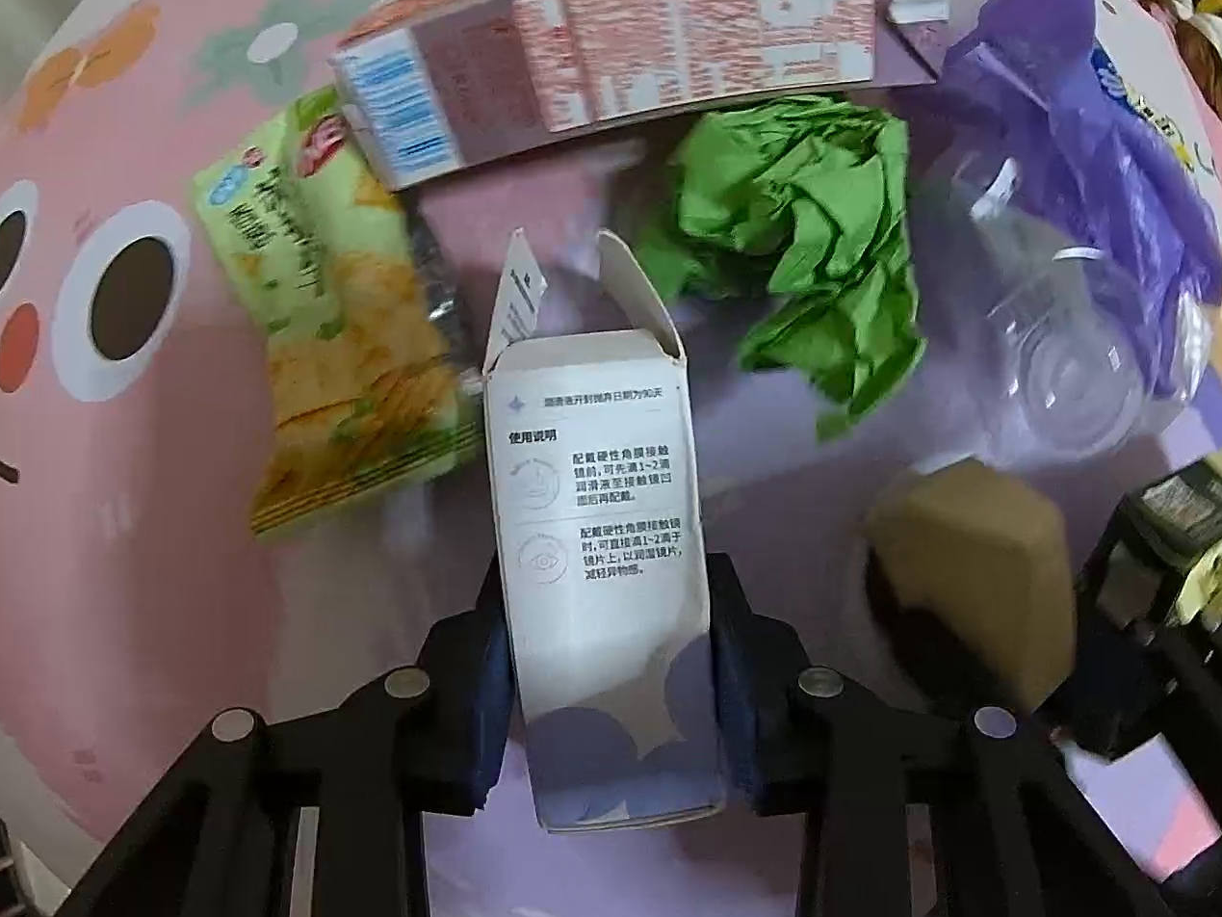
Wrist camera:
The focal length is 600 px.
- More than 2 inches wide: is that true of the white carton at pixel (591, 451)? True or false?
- false
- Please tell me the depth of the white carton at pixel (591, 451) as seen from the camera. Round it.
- 0.09 meters
